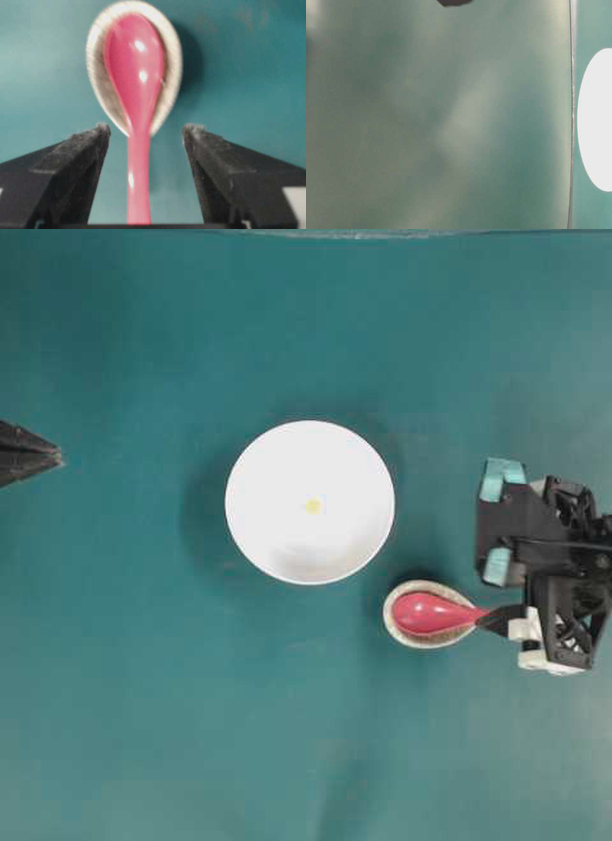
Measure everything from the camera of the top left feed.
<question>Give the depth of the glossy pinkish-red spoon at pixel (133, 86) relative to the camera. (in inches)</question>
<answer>about 8.5 in</answer>
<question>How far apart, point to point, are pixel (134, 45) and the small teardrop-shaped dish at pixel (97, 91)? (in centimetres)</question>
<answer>about 4.1 cm</answer>
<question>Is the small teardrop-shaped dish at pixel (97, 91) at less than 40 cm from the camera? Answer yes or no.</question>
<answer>yes</answer>
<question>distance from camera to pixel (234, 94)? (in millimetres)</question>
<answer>about 230 mm</answer>
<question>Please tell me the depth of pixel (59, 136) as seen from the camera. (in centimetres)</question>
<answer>about 25.4 cm</answer>
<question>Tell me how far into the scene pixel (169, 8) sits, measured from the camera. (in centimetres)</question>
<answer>about 23.1 cm</answer>
